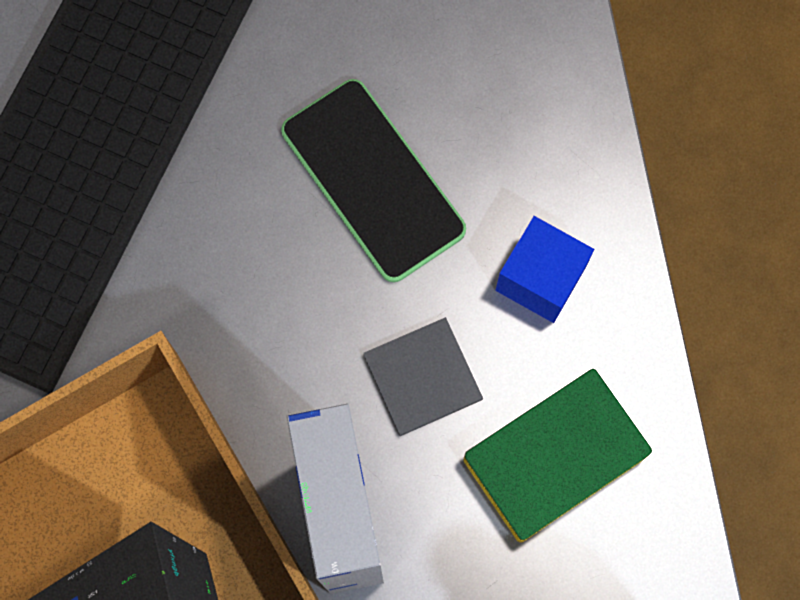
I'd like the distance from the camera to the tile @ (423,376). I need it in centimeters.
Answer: 107.5 cm
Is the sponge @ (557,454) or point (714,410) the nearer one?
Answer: the sponge @ (557,454)
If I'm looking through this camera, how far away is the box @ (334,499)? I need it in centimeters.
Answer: 87.5 cm
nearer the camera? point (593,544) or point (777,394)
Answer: point (593,544)
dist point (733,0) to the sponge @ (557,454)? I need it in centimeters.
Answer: 105.3 cm
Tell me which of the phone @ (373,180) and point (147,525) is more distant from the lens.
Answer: the phone @ (373,180)
